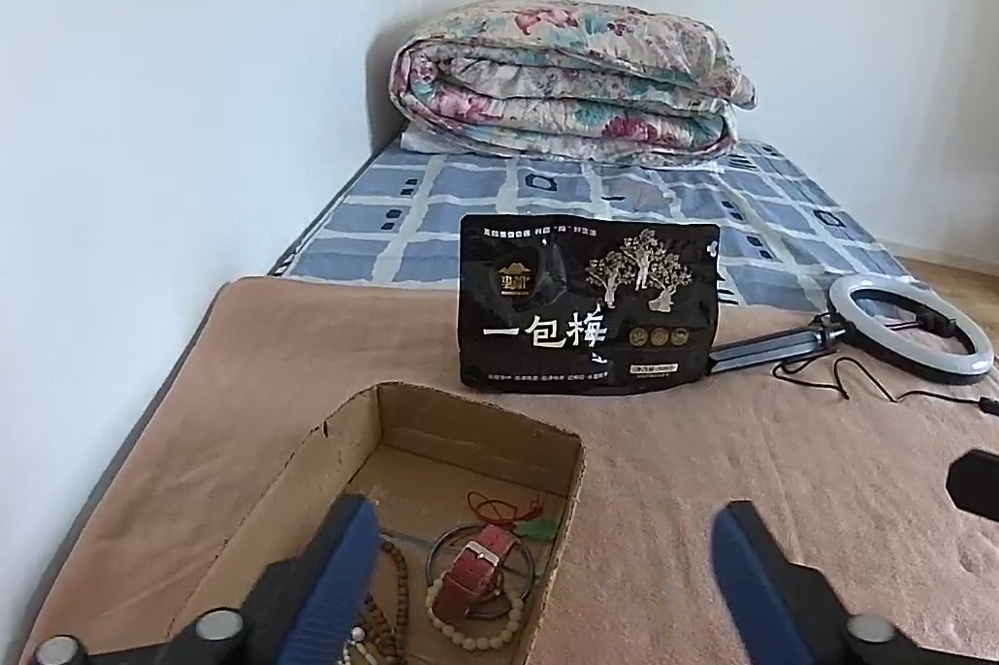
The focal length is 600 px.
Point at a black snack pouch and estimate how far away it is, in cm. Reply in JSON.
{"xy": [566, 303], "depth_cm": 52.2}
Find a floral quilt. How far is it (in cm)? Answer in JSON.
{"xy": [497, 76], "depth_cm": 109.4}
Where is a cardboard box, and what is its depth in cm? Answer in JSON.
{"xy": [421, 452], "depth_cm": 45.2}
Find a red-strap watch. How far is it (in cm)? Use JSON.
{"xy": [469, 579], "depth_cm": 30.9}
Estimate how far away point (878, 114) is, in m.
1.560
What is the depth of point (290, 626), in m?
0.080
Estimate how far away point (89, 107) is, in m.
0.342
